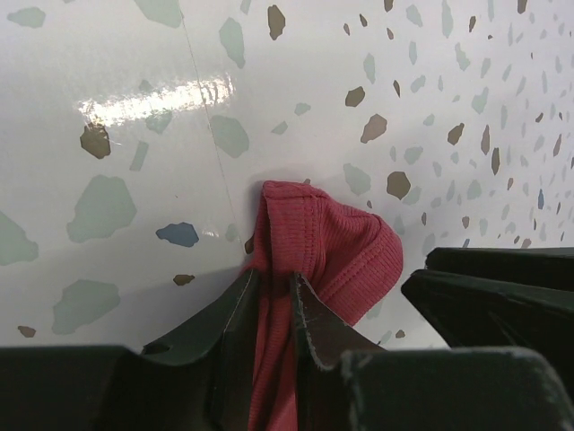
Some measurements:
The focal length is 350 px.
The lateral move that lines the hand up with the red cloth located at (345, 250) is 31mm right.
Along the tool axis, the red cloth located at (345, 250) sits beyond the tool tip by 8mm.
